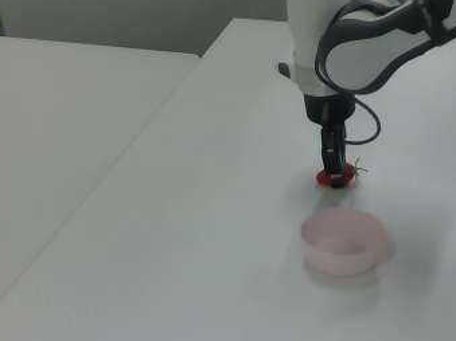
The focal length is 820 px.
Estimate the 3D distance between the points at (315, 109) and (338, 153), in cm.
7.4
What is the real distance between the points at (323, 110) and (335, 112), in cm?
1.8
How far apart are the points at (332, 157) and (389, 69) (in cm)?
22.8
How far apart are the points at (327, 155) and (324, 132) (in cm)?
3.5
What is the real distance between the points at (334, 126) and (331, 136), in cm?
1.6
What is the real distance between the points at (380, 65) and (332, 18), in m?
0.13
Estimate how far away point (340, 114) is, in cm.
120.8
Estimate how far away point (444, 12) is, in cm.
94.6
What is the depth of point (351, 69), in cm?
102.3
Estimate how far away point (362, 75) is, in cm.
102.5
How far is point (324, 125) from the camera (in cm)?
122.2
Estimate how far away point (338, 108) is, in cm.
120.1
